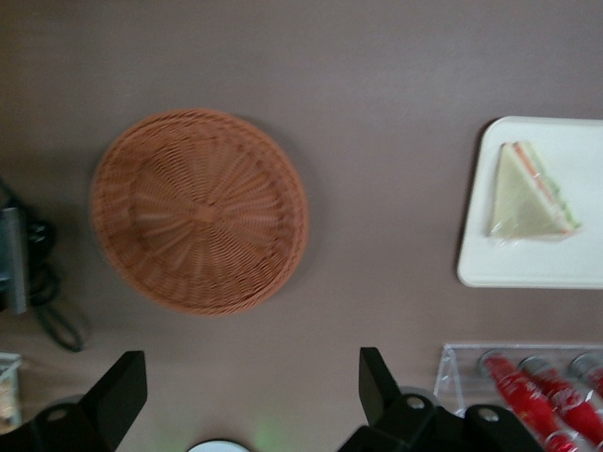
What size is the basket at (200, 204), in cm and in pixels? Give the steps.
Actual span ≈ 29.6 cm
Edges: (110, 148), (291, 274)
Apparent span = √((291 − 110)² + (274 − 148)²) = 221 px
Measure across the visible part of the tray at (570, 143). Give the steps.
Actual span ≈ 27.0 cm
Edges: (530, 286), (533, 118)
Apparent span = √((533 − 530)² + (286 − 118)²) = 168 px
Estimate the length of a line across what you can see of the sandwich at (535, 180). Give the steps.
Actual span ≈ 13.5 cm
Edges: (534, 237), (536, 150)
Apparent span = √((536 − 534)² + (237 − 150)²) = 87 px
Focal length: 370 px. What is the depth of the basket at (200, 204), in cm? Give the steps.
Distance from the camera = focal length × actual span / apparent span = 370 × 29.6 / 221 = 49.6 cm
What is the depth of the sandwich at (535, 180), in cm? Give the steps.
Distance from the camera = focal length × actual span / apparent span = 370 × 13.5 / 87 = 57.4 cm
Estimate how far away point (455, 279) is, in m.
0.597
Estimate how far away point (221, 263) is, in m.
0.563
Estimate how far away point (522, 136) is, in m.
0.526
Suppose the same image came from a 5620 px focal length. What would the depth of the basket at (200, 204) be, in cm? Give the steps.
Distance from the camera = focal length × actual span / apparent span = 5620 × 29.6 / 221 = 752.7 cm
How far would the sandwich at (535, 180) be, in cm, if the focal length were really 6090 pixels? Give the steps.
Distance from the camera = focal length × actual span / apparent span = 6090 × 13.5 / 87 = 945.0 cm
